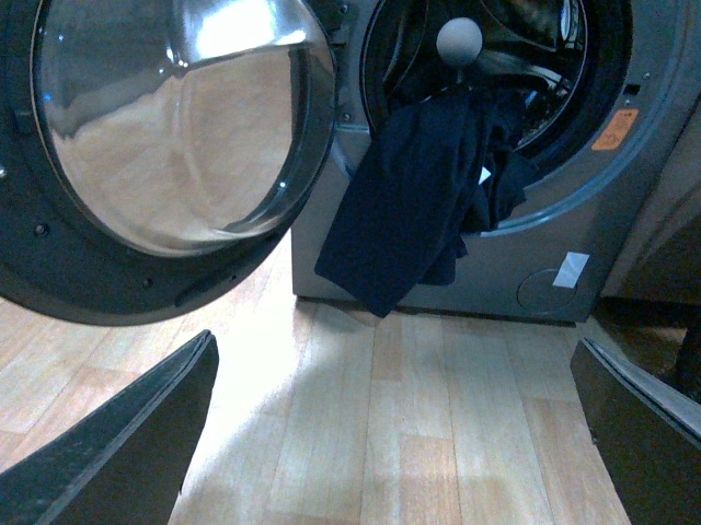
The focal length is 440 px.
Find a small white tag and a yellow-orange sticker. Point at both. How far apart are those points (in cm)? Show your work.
Small white tag: at (573, 265), depth ≈ 78.7 cm
Yellow-orange sticker: at (621, 123), depth ≈ 67.0 cm
Offset across the image ≈ 22.0 cm
Depth offset = 78.7 - 67.0 = 11.7 cm
Straight-line distance = sqrt(offset across the image^2 + depth offset^2) = sqrt(22.0^2 + 11.7^2) = 24.9 cm
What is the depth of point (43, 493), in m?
0.057
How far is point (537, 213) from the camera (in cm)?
76.3
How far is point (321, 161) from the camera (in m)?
0.661
